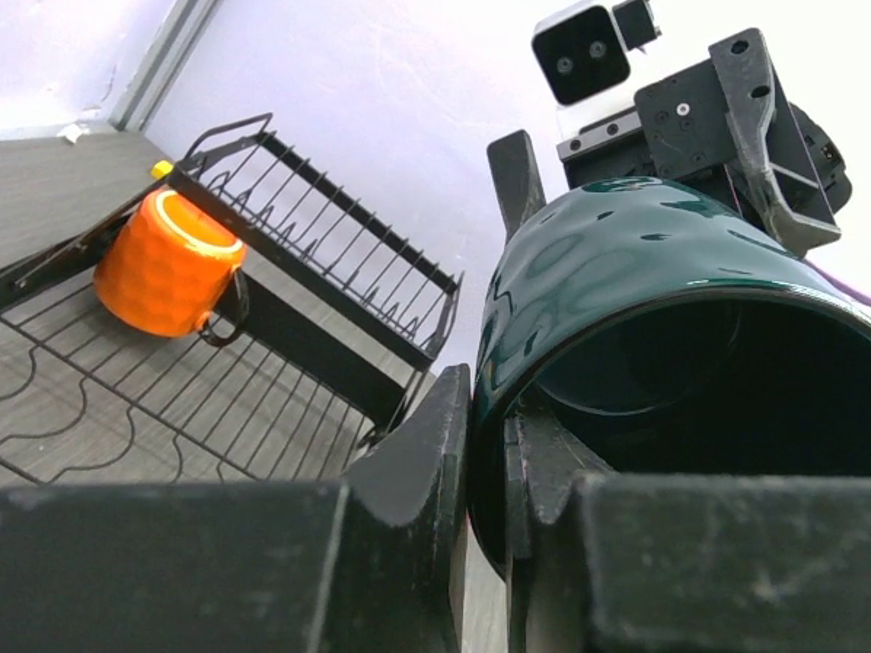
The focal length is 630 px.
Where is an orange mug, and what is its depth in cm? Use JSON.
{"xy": [166, 270], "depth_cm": 46.6}
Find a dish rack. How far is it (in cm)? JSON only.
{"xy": [34, 397], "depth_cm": 38.7}
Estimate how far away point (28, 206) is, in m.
0.54
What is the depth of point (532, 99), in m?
0.74
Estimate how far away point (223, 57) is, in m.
0.76
